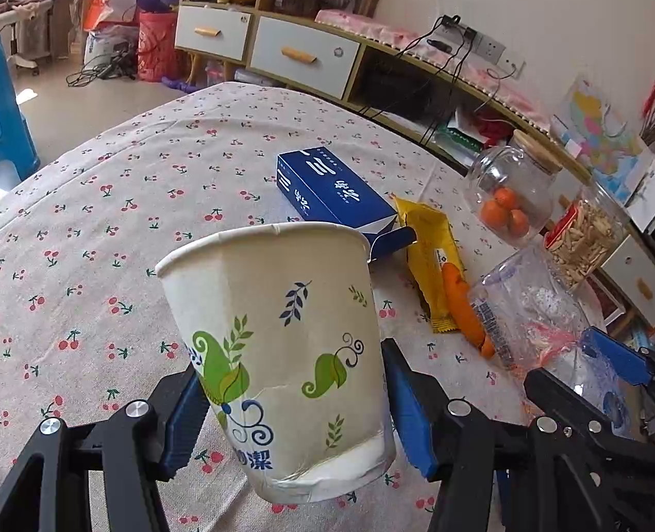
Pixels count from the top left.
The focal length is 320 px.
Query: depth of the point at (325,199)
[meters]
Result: ~0.238 meters
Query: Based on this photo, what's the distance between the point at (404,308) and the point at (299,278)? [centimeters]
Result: ~17.7 centimeters
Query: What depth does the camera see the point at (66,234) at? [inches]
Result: ~7.4 inches
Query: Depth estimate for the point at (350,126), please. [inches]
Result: ~17.3 inches
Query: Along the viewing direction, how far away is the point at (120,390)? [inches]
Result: ~5.4 inches
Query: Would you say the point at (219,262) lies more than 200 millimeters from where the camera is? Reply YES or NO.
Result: NO
